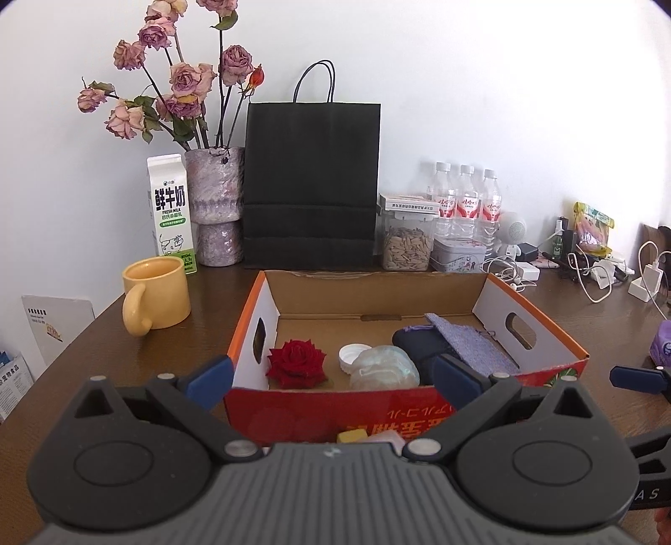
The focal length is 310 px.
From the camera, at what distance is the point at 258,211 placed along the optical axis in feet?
1.900

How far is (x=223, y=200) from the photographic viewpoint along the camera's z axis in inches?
22.05

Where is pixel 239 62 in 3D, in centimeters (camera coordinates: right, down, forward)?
(-15.5, -35.8, 40.7)

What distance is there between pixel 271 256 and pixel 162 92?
19.06 inches

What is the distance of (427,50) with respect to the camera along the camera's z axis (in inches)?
21.88

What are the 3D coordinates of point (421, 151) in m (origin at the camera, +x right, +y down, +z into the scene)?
(0.199, -0.292, 0.649)

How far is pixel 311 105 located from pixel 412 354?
0.470 m

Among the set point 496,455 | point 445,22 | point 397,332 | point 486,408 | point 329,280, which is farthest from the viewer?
point 445,22

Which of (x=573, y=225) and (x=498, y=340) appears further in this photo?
(x=573, y=225)

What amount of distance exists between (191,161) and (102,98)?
0.253 m

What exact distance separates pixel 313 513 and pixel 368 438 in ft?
0.570

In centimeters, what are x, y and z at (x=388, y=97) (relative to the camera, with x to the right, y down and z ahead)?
(12.1, -40.3, 60.1)

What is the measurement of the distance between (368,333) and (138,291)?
11.85 inches

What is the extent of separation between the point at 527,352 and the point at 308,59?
68.2 centimetres

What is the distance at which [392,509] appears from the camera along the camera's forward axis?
0.139ft

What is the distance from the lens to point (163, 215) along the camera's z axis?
1.660ft

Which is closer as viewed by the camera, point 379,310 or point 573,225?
point 379,310

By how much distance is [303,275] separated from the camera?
1.337ft

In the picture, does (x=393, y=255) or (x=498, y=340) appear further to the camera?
(x=393, y=255)

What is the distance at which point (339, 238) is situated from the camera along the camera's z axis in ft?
1.965

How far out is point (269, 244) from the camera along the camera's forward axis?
60.2cm

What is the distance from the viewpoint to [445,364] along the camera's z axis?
124 millimetres

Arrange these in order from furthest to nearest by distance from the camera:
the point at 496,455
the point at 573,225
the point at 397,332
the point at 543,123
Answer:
the point at 573,225, the point at 543,123, the point at 397,332, the point at 496,455
